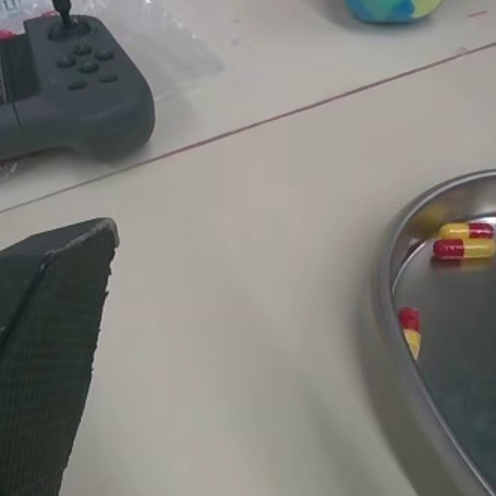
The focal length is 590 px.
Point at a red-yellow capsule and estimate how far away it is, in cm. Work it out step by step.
Pixel: (459, 249)
Edges: (433, 248), (495, 248)
Span in the image = 495 - 433 = 62 px
Real span: about 2.4 cm
Distance = focal length * real span / span in the image = 590 * 2.4 / 62 = 22.8 cm
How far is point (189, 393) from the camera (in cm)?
18.3
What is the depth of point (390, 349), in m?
0.176
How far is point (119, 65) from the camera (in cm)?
26.3
